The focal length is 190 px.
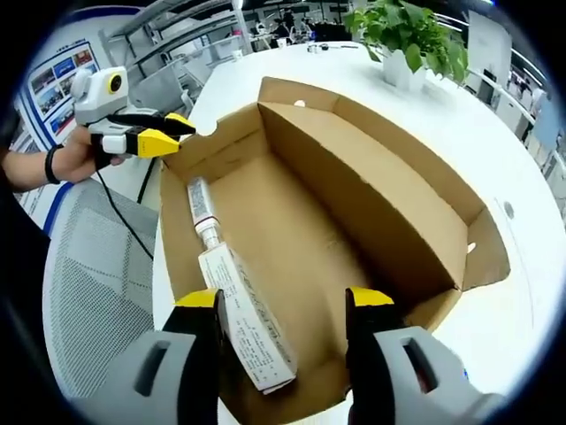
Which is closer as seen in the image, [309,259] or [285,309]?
[285,309]

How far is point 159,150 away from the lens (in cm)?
15.7

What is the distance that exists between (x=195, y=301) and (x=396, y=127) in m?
0.294

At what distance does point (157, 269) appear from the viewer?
0.696ft

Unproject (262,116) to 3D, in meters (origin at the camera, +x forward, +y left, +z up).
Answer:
(0.236, 0.030, 0.129)

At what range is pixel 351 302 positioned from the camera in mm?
84

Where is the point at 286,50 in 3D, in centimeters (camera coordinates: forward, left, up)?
(91.0, -1.4, 105.3)

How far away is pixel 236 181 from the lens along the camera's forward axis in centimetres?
26.4

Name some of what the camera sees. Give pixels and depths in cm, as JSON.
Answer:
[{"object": "cardboard box", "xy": [389, 204], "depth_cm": 10.9}, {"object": "white carton", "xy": [248, 332], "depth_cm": 9.6}, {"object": "tube", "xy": [200, 205], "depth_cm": 22.0}]

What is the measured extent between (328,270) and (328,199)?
0.243 feet

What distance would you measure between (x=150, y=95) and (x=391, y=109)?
2262 millimetres

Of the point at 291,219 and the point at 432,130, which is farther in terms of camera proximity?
the point at 432,130

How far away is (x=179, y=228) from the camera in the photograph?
169 mm

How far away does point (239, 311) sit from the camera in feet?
0.364

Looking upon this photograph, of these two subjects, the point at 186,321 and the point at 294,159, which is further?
the point at 294,159

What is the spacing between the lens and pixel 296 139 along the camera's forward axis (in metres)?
0.189

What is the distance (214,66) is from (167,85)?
1.789ft

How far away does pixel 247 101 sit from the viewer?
1.446 ft
